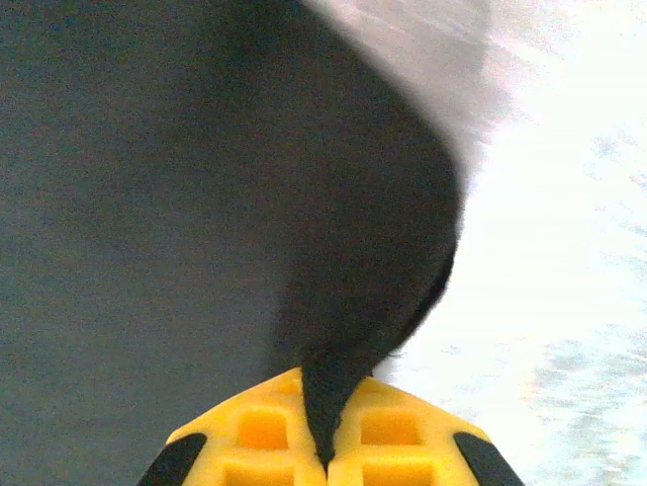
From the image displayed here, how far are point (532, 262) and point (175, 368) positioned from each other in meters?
0.106

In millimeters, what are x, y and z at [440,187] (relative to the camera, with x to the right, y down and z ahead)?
(27, -13, 96)

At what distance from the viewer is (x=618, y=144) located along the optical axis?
8.5 cm

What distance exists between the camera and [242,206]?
0.100m

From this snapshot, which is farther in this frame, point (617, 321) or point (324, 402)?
point (617, 321)

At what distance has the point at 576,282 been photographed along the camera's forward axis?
10.2 cm

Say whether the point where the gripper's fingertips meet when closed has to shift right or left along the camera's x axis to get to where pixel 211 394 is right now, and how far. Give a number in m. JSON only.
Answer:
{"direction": "left", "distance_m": 0.036}

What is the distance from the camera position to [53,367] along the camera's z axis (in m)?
0.122

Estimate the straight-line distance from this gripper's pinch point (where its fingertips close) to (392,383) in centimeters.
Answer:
4.5

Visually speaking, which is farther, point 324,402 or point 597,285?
point 597,285

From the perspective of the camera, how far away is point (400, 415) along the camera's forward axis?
0.231ft

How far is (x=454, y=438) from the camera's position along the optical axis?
0.202ft

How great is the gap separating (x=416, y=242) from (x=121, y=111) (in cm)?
7.9

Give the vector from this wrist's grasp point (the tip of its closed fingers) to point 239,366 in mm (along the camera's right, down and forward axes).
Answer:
(-27, 2, 24)

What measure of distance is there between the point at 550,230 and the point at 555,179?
0.52 inches

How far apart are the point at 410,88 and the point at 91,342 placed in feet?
0.376

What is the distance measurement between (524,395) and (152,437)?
0.399 feet

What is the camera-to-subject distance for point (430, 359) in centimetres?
12.4

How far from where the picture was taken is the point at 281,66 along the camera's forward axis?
3.47 inches

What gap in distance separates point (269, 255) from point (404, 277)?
36 mm

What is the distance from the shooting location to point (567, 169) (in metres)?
0.089

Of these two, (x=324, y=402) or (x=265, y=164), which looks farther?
(x=265, y=164)

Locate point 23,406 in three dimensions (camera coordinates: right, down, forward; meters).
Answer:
(-0.100, 0.055, 0.129)

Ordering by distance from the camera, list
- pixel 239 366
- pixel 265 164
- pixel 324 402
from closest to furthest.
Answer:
pixel 324 402 < pixel 265 164 < pixel 239 366

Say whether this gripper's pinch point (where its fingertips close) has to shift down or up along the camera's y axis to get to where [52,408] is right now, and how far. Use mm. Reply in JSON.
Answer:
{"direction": "down", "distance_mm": 20}

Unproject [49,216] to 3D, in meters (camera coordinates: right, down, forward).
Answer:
(-0.075, -0.006, 0.105)

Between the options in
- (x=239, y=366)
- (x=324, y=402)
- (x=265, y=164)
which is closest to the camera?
(x=324, y=402)
